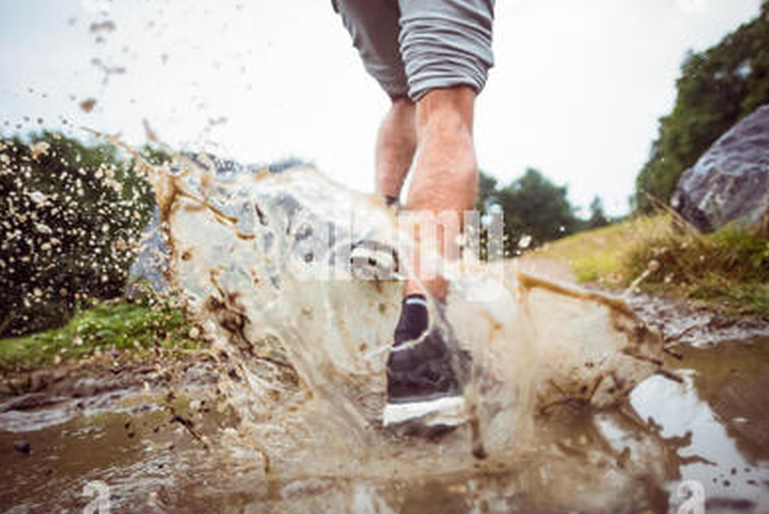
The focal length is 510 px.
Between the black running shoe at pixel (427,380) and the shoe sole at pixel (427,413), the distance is 3.8 cm.
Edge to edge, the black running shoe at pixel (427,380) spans 11.5 cm.
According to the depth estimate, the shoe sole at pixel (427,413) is 55.9 cm from the camera.
